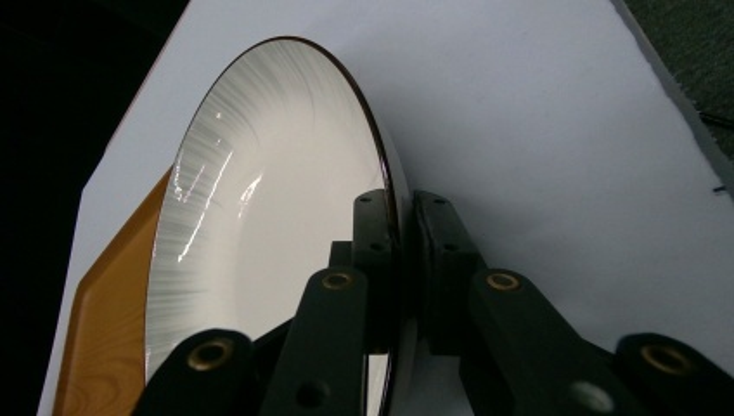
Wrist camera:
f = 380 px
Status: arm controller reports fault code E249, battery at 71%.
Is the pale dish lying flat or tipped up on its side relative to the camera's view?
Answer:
It appears tipped up on its side in the camera's view.
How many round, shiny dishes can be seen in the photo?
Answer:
Just one
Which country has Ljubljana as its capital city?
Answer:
Slovenia
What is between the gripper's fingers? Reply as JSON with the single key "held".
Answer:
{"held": "rim of a white plate with a dark edge"}
Who's farther from the camera here, the spot @ [260, 200] or the surface at [523, 143]? Answer in a sentence.
Answer:
The farther one is the spot @ [260, 200].
Guess how far the surface at [726, 292] is from the lens. Roughly is fine. Answer in a sentence.
Answer:
That's 8cm.
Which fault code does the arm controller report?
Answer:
E249
